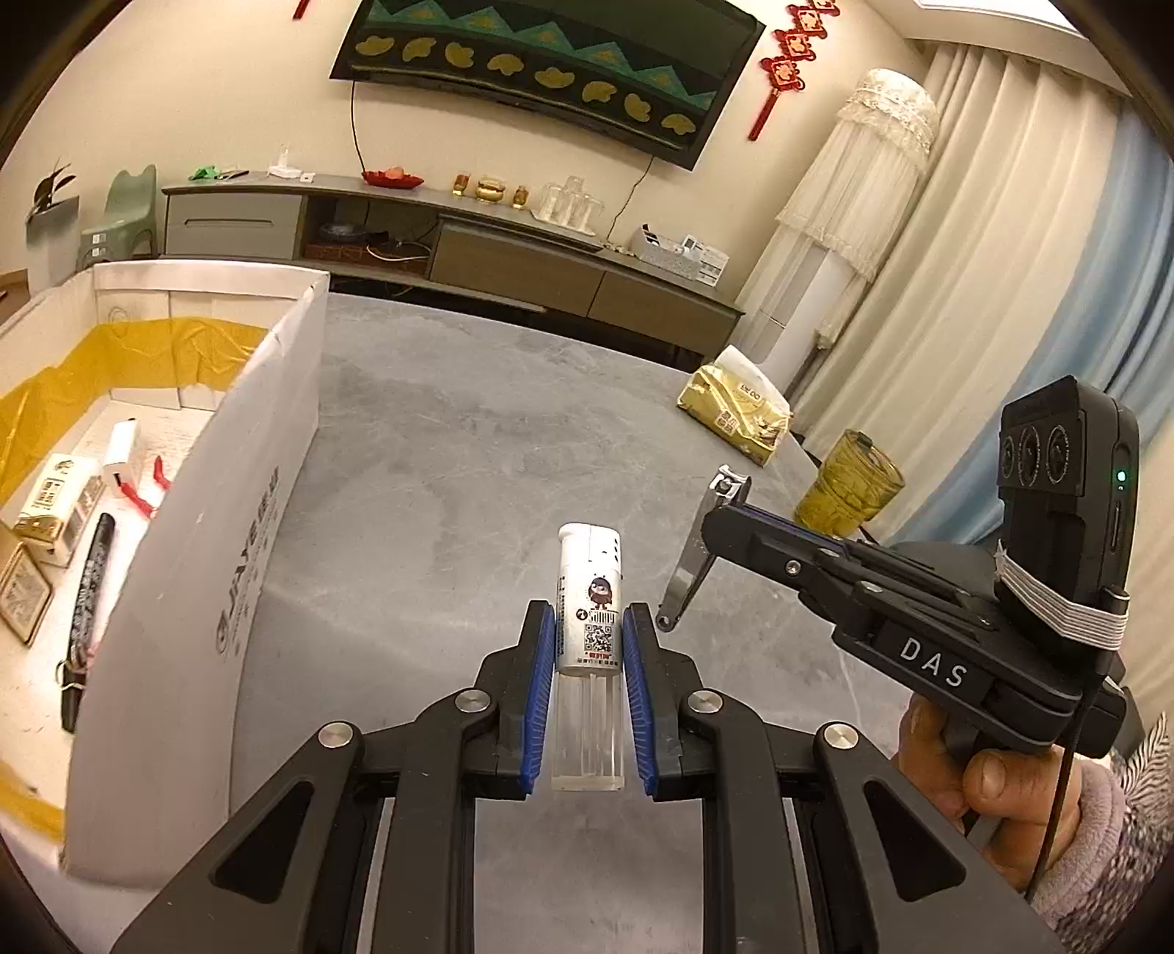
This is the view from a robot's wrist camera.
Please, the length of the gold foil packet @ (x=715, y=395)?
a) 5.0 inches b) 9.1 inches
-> a) 5.0 inches
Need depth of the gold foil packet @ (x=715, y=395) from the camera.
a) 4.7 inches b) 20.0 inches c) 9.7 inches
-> b) 20.0 inches
